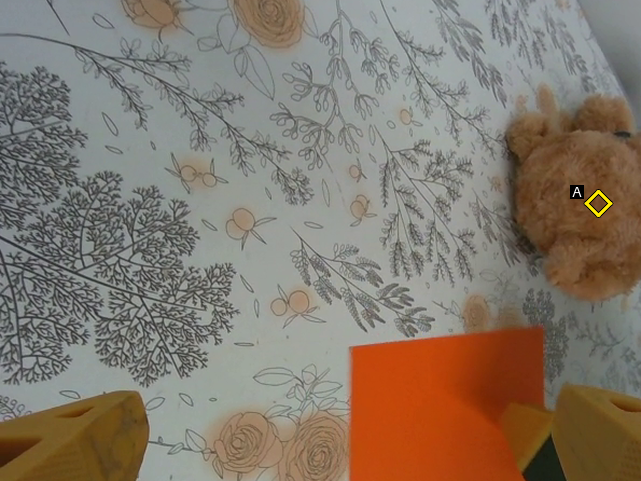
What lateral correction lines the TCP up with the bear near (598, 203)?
right: 155 mm

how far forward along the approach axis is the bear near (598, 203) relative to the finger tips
around 179 mm

